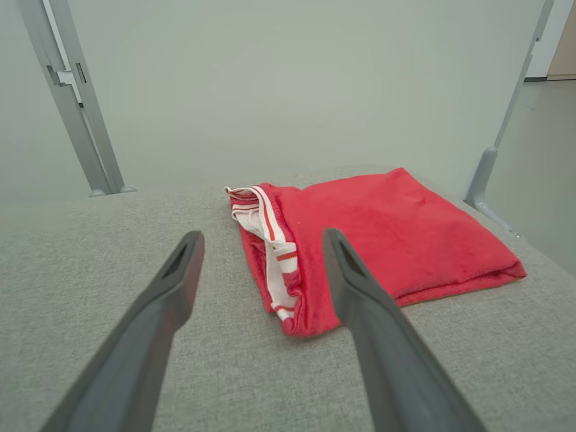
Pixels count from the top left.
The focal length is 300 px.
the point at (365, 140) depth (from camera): 726 mm
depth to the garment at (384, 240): 249 mm
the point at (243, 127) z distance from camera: 638 mm
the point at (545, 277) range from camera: 238 mm
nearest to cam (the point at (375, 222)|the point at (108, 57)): The point at (375, 222)
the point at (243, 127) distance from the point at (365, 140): 292 mm
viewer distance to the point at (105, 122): 563 mm
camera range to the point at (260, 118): 637 mm
